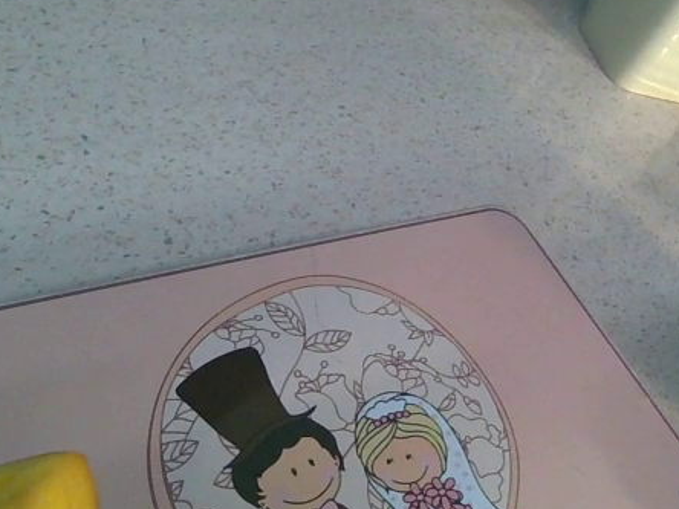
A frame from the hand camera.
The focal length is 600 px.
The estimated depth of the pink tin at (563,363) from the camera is 0.224 metres.
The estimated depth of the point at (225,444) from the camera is 0.173 metres.
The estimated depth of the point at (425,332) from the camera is 0.216 metres.
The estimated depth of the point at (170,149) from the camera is 0.356 metres.
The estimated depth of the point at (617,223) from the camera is 0.430 metres.
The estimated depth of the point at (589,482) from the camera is 0.195 metres.
